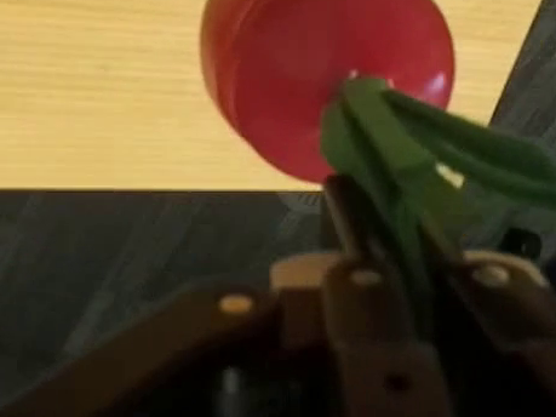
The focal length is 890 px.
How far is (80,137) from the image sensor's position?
0.354m

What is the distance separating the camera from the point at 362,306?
120mm

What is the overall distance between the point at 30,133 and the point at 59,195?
3.476ft

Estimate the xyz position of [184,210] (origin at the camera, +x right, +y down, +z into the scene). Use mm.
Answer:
(-157, 3, 1479)

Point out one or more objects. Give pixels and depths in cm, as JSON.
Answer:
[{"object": "red radish", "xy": [321, 46], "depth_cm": 19.0}]

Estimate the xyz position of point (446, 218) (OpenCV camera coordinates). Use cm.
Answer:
(2.7, 0.2, 14.4)

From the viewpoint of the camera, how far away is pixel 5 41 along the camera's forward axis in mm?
319

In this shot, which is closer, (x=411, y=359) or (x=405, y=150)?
(x=411, y=359)

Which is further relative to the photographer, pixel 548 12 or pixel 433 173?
pixel 548 12

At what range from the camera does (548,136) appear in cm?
174.9

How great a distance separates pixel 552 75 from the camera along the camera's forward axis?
165.6 cm

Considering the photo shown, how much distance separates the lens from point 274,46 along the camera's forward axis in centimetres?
18.8

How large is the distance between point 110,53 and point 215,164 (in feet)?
0.238

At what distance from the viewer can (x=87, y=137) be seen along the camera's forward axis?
35.6 cm

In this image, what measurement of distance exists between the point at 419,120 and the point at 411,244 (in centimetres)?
3.0

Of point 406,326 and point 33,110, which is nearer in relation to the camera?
point 406,326

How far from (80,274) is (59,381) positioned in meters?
1.420

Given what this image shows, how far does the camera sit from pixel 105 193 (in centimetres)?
140.1
